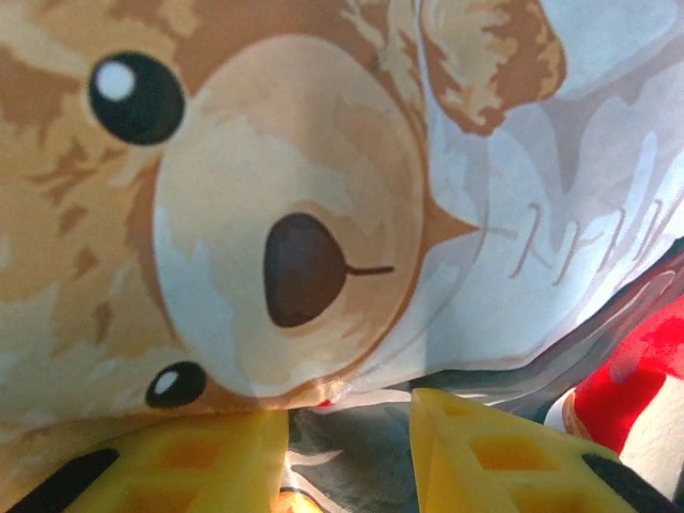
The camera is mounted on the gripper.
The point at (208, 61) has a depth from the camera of 5.0 centimetres.
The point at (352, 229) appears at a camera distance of 6.6 centimetres.
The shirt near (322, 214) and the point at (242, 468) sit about 3.9 centimetres from each other.
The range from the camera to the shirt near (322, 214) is 6.3 centimetres.
